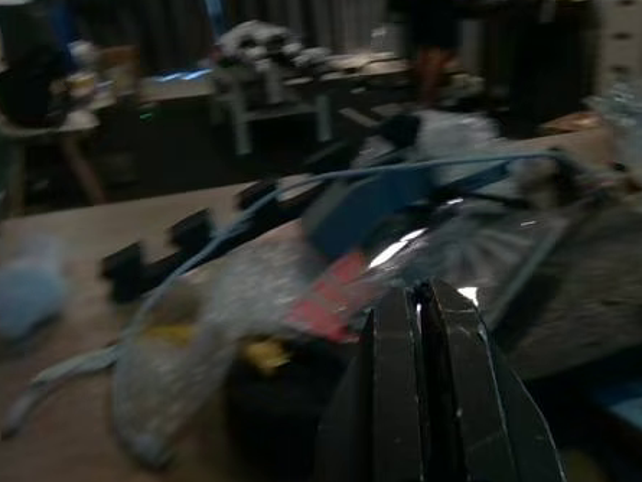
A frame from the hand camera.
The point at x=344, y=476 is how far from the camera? About 2.8 inches from the camera.
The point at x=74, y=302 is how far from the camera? About 17.0 inches from the camera.
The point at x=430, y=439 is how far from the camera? About 2.9 inches from the camera.
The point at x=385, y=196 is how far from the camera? About 14.0 inches from the camera.
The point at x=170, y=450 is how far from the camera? About 11.3 inches from the camera.
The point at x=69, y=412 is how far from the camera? About 12.7 inches from the camera.
